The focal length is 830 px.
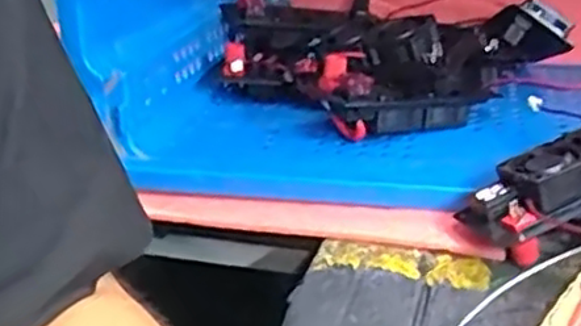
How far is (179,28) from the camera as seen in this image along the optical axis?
638mm

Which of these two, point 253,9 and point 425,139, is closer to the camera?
point 425,139

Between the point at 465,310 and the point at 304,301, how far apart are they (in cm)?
8.1

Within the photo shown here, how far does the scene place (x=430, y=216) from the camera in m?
0.475

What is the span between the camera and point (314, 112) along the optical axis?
0.602 m

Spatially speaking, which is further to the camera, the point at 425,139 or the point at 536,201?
the point at 425,139

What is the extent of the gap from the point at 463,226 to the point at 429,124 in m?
0.118

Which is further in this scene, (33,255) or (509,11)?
(509,11)

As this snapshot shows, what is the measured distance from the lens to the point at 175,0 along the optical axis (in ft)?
2.134

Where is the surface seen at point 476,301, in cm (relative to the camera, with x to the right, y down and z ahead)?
(9.3, 6.9, 40.7)

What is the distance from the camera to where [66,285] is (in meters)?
0.308

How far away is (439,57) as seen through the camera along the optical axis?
54.5cm

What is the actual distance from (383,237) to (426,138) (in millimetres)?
111

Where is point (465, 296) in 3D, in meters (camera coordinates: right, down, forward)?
(0.088, 0.067, 0.411)

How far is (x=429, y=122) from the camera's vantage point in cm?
56.3

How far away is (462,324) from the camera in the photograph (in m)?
0.387

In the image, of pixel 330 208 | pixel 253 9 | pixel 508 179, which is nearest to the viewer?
pixel 508 179

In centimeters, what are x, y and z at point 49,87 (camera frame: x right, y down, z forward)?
(-9.0, -2.8, 31.6)

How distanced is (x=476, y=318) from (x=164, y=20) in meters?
0.347

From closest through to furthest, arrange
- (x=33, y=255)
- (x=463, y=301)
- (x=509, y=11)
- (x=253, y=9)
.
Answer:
1. (x=33, y=255)
2. (x=463, y=301)
3. (x=509, y=11)
4. (x=253, y=9)

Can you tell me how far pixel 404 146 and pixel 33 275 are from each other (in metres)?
0.301

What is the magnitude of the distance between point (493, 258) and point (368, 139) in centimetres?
13.5

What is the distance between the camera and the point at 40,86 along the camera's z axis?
30.7 cm
